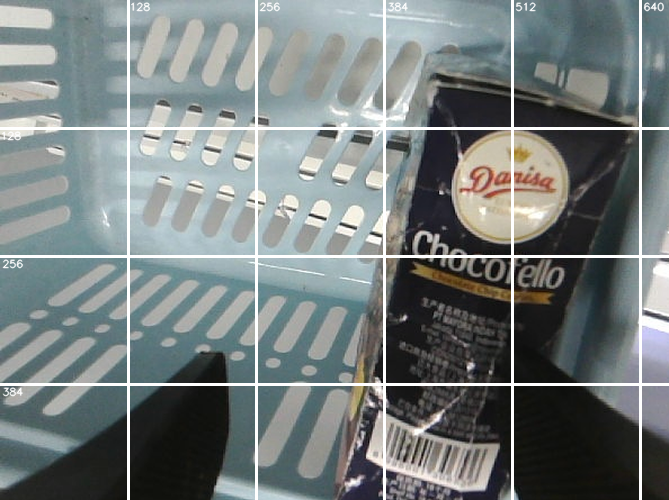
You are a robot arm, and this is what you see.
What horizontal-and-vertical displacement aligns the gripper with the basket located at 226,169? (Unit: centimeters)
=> left by 6.8, up by 0.7
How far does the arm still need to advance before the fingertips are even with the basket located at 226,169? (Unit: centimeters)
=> 18.6
